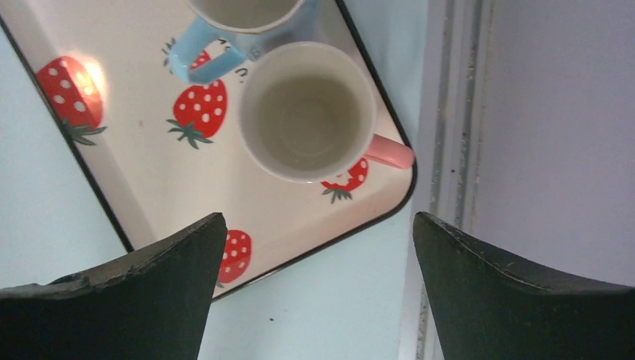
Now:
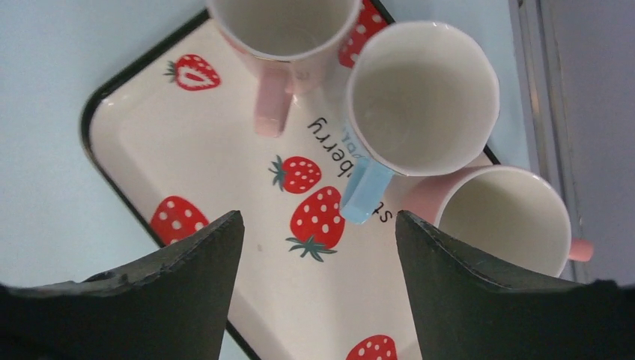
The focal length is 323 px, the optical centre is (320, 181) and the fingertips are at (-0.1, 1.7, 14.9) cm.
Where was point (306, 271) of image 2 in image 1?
[181, 155]
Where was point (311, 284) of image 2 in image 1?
[183, 170]
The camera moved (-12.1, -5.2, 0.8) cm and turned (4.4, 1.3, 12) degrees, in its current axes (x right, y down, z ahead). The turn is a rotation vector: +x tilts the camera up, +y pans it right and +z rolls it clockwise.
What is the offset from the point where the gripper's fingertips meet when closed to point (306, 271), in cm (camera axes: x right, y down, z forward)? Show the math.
Same point in image 1: (181, 155)
Lens distortion: small
With the camera's turn undone = (181, 155) rotated by (-4.4, -1.3, -12) degrees = (172, 210)
Disparity in x = 172 - 306 = -134 px
Pixels from centre = 172 - 320 = -148 px
Depth = (focal length · move right - pixels from centre · move ahead) / disparity = (323 · (-12.1) - (-148) · 0.8) / (-134) = (-3908.3 - (-118.4)) / (-134) = -3789.9 / (-134) = 28.3 cm
Right of the camera = (x - centre x) · depth / focal length = (306 - 320) · 28.3 / 323 = -1.2 cm
Down from the camera = (y - centre y) · depth / focal length = (271 - 181) · 28.3 / 323 = 7.9 cm
From the fingertips = (right, down, depth) - fingertips = (-1.2, 7.9, 28.3) - (-0.1, 1.7, 14.9) = (-1.1, 6.2, 13.4) cm
Between the fingers? no
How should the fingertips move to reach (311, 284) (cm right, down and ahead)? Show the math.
Same point in image 1: (183, 170)
Lens distortion: small
With the camera's turn undone = (183, 170) rotated by (-4.4, -1.3, -12) degrees = (177, 225)
Disparity in x = 177 - 311 = -134 px
Pixels from centre = 177 - 320 = -143 px
Depth = (focal length · move right - pixels from centre · move ahead) / disparity = (323 · (-12.1) - (-143) · 0.8) / (-134) = (-3908.3 - (-114.4)) / (-134) = -3793.9 / (-134) = 28.3 cm
Right of the camera = (x - centre x) · depth / focal length = (311 - 320) · 28.3 / 323 = -0.8 cm
Down from the camera = (y - centre y) · depth / focal length = (284 - 181) · 28.3 / 323 = 9.0 cm
From the fingertips = (right, down, depth) - fingertips = (-0.8, 9.0, 28.3) - (-0.1, 1.7, 14.9) = (-0.7, 7.3, 13.4) cm
Between the fingers? no
